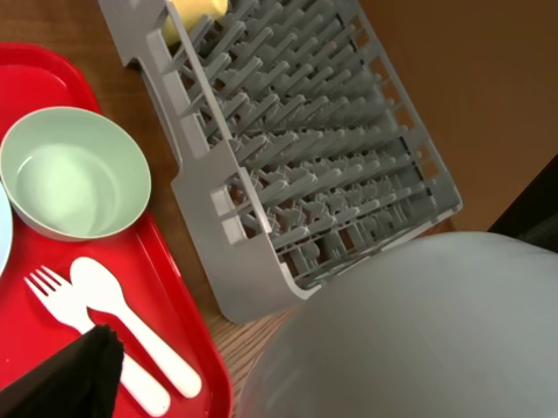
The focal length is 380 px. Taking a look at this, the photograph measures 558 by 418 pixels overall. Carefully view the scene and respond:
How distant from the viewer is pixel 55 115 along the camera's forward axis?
30.4cm

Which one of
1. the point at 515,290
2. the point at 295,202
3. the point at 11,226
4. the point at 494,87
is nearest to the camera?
the point at 515,290

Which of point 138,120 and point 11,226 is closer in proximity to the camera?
point 11,226

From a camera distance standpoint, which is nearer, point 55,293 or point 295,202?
point 55,293

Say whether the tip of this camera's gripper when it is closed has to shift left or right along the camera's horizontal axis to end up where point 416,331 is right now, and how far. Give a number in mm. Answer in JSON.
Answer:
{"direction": "right", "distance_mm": 33}

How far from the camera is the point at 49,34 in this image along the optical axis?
0.379 meters

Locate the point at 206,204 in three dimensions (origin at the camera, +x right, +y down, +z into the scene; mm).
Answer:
(-75, -4, 379)

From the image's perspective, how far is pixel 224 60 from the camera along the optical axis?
0.410 meters

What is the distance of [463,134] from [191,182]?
0.639m

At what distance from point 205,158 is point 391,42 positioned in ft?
2.112

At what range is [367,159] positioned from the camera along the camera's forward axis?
682 millimetres

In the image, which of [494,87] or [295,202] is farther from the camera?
[494,87]

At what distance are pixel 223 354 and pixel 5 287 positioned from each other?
0.672ft

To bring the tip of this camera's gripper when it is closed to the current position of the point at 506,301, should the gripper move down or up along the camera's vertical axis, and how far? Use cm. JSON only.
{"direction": "up", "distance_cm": 1.9}

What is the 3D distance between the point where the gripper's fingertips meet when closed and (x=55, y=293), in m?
0.253

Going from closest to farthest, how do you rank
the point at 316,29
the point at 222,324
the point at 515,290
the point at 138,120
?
1. the point at 515,290
2. the point at 222,324
3. the point at 138,120
4. the point at 316,29

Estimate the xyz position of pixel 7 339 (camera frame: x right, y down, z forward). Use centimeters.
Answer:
(-19.9, 9.6, 25.6)

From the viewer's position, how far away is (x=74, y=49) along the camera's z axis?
0.394 meters

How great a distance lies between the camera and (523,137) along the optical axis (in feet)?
2.425

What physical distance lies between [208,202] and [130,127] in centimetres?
12.8

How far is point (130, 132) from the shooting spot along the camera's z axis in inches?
15.79

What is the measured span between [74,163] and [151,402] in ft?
0.734

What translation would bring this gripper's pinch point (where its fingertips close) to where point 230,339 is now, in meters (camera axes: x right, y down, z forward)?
(-0.041, 0.101, 0.290)

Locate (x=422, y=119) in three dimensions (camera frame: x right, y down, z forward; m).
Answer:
(0.307, -0.194, 0.840)

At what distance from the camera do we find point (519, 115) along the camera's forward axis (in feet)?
2.429

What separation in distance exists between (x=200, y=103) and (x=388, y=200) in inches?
14.91

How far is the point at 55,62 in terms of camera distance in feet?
1.160
